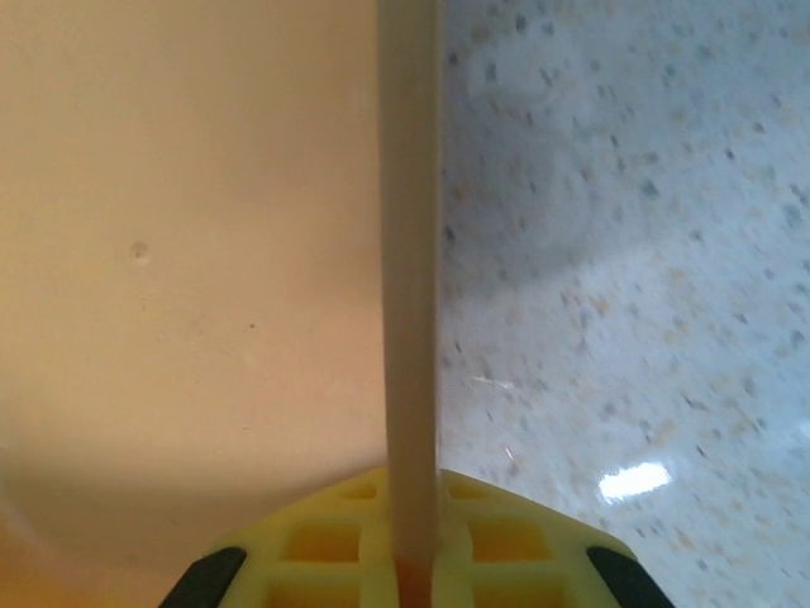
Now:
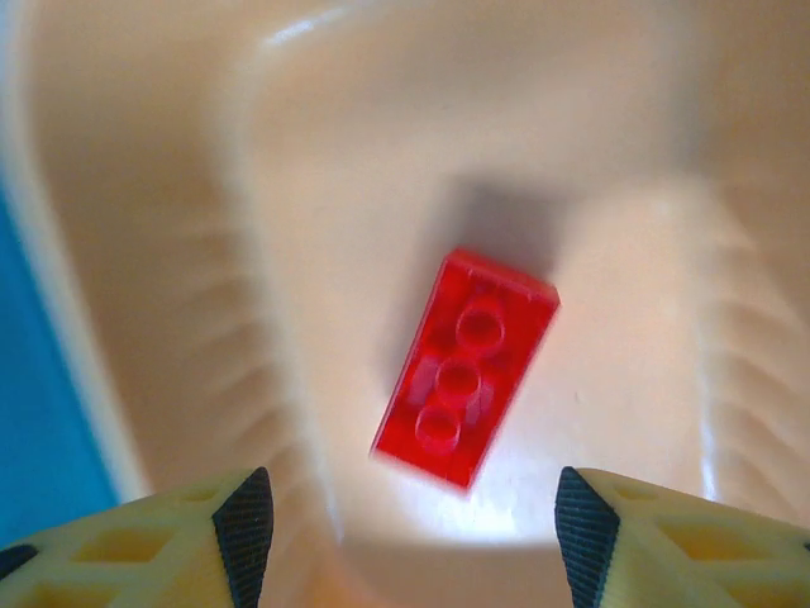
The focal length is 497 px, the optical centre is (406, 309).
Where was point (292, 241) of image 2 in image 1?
out of view
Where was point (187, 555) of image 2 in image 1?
on the gripper
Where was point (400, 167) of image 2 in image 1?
out of view
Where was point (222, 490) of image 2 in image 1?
on the gripper
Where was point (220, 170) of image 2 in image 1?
out of view
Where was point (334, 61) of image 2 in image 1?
out of view
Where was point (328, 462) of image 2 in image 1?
out of view
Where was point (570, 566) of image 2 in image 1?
on the gripper
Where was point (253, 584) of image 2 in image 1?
on the gripper
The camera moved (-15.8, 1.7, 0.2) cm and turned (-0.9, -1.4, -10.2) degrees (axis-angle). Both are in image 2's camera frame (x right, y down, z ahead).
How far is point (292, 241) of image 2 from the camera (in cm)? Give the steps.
Match in image 1: out of view, so can't triangulate
Estimated depth ≈ 16.5 cm
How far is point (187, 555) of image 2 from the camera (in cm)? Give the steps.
Match in image 1: it moves with the camera, so can't triangulate
Estimated depth ≈ 6.1 cm
